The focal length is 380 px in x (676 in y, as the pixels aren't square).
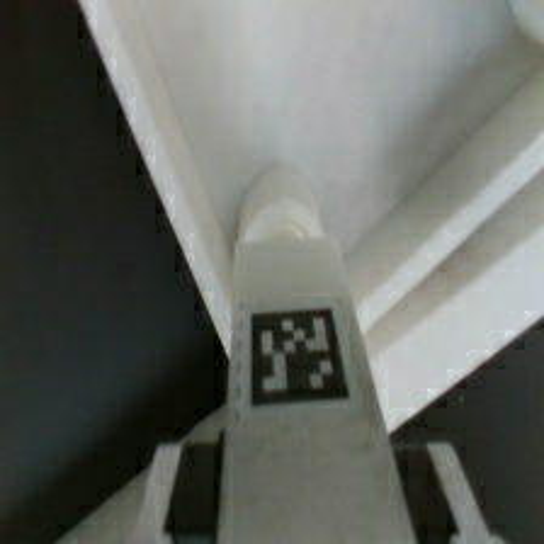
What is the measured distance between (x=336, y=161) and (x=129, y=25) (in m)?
0.08

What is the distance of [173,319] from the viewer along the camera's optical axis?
16.4cm

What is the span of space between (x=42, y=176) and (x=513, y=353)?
205mm

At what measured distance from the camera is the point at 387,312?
144mm

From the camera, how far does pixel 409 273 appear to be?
13.4 centimetres

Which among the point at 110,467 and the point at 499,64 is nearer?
the point at 499,64

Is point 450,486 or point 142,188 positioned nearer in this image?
point 450,486

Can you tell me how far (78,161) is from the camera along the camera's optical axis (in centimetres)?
14.8

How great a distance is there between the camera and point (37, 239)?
0.502ft

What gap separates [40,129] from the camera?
0.14m

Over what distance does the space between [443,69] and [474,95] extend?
14mm

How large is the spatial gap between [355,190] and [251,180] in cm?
4.2

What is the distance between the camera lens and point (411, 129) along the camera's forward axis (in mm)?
150

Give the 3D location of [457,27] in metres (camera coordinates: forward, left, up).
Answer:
(0.143, -0.067, 0.050)

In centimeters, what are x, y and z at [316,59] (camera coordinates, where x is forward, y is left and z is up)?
(14.2, -1.5, 4.3)

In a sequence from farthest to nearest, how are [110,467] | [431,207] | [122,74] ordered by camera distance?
[110,467], [431,207], [122,74]

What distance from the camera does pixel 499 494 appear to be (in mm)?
193

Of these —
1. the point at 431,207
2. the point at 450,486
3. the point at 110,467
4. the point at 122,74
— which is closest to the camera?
the point at 450,486

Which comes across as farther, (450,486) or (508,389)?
(508,389)

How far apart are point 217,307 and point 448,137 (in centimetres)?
9.7

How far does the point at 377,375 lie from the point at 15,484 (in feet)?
0.54

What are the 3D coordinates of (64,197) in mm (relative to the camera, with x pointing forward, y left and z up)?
(150, 83, 15)

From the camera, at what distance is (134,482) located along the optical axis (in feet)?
0.58
